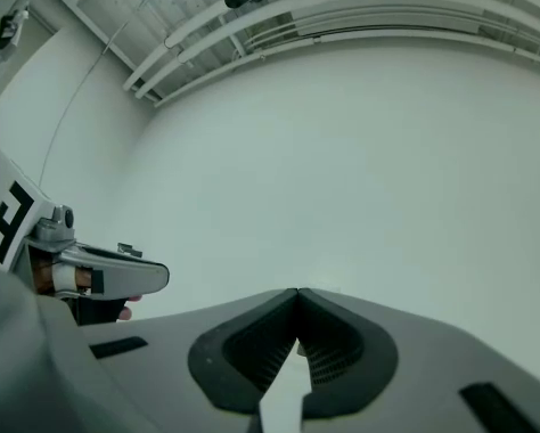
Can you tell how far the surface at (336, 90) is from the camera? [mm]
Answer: 658 millimeters
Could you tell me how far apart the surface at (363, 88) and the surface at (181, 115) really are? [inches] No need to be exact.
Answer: 55 inches
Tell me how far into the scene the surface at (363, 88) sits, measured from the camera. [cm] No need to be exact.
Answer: 60 centimeters
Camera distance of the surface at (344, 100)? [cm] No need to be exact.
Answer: 62 centimeters
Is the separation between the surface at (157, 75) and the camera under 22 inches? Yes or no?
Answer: No
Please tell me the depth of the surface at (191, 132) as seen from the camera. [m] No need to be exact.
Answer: 1.07 meters
